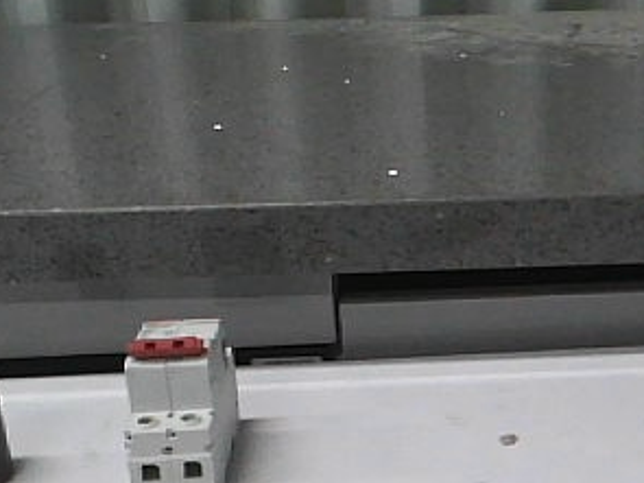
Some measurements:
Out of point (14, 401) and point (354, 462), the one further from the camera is point (14, 401).
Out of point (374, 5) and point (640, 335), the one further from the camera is point (374, 5).
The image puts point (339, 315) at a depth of 58.8 centimeters.
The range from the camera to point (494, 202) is 54.6 centimeters.
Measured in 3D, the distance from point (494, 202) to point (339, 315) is 10.8 centimeters.
